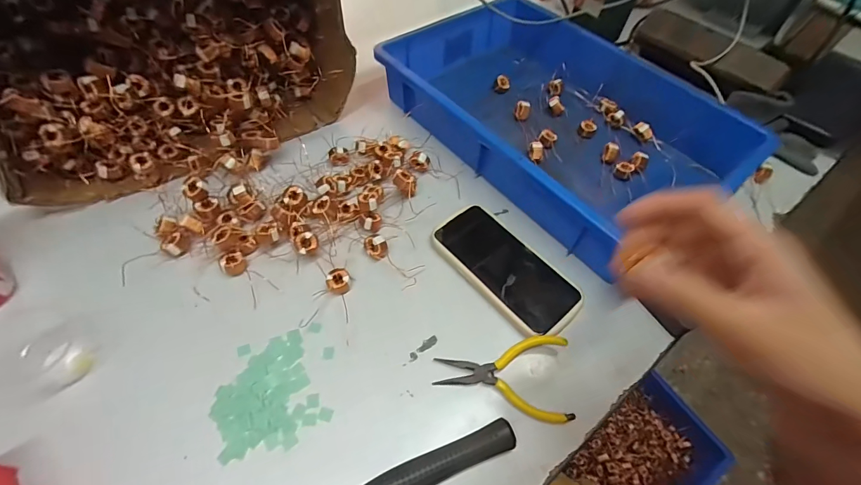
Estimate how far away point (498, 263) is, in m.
0.407
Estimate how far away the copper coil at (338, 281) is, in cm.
39.1
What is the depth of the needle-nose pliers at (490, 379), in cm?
34.7
